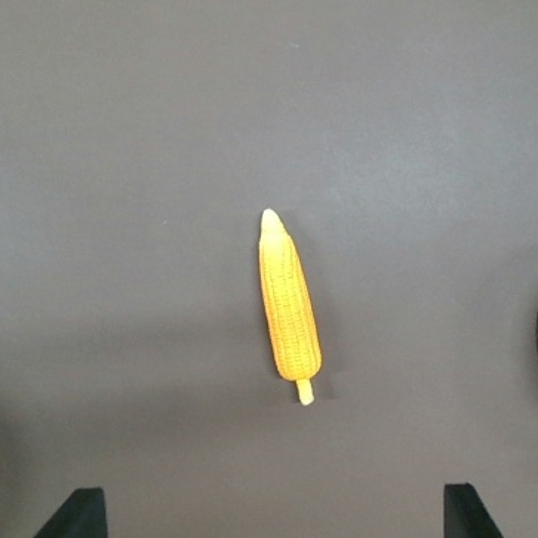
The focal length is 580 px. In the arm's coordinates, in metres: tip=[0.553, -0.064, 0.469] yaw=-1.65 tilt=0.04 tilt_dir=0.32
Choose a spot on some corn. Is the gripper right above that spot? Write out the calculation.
Corn: at (292, 332)
Going straight down, the gripper lands at: (307, 311)
Error right in the image: about -0.015 m
Error up in the image: about -0.020 m
Image right, in the arm's axes = (cos(yaw), sin(yaw)) = (cos(-1.65), sin(-1.65)) = (-0.079, -0.997)
Image up, in the arm's axes = (-sin(yaw), cos(yaw)) = (0.997, -0.079)
Move = error right * image right + error up * image up = -0.015 * (-0.079, -0.997) + (-0.020) * (0.997, -0.079) = (-0.019, 0.017) m
Target = tip + move = (0.553, -0.064) + (-0.019, 0.017) = (0.534, -0.047) m
Length of the move = sqrt((-0.019)^2 + 0.017^2) = 0.025 m
Lined up (within 0.02 m)? 0.025 >= 0.02, so no
